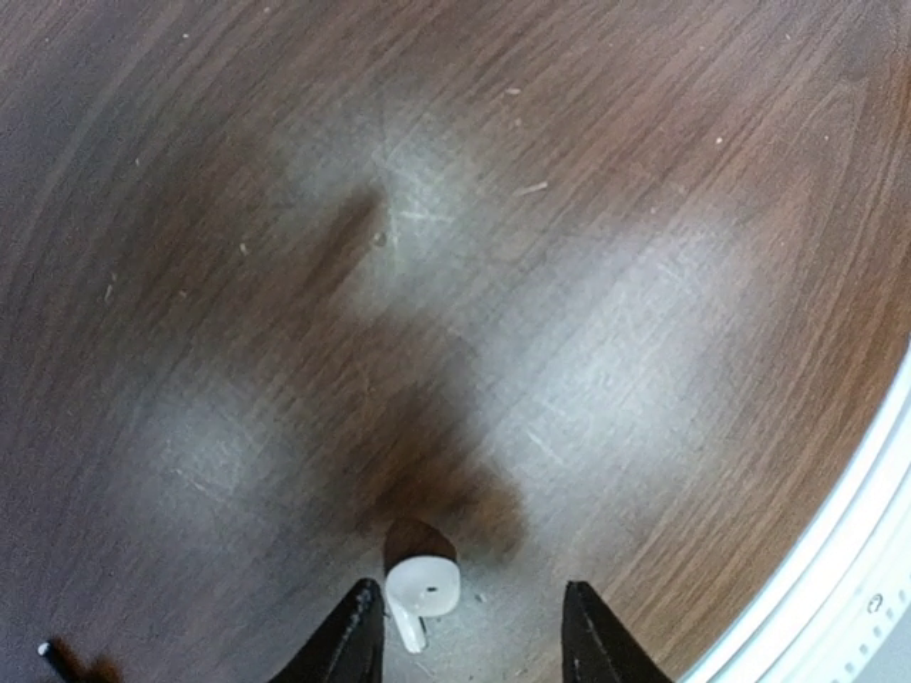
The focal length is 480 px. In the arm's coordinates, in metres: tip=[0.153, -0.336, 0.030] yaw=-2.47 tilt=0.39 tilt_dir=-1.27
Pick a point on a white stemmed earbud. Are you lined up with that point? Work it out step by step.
White stemmed earbud: at (424, 582)
Spot straight below the gripper: (462, 567)
Gap right in the picture ~ -0.010 m
Gap up in the picture ~ -0.003 m
Picture right, in the arm's axes = (cos(yaw), sin(yaw)) = (cos(-2.47), sin(-2.47)) = (-0.783, -0.622)
Picture up, in the arm's axes = (-sin(yaw), cos(yaw)) = (0.622, -0.783)
Move = gap right * picture right + gap up * picture up = -0.010 * (-0.783, -0.622) + (-0.003) * (0.622, -0.783) = (0.006, 0.009) m
Target = tip + move = (0.153, -0.336) + (0.006, 0.009) = (0.159, -0.327) m
Distance to move = sqrt(0.006**2 + 0.009**2) = 0.011 m
Lined up (within 0.02 m)? 0.011 < 0.02, so yes
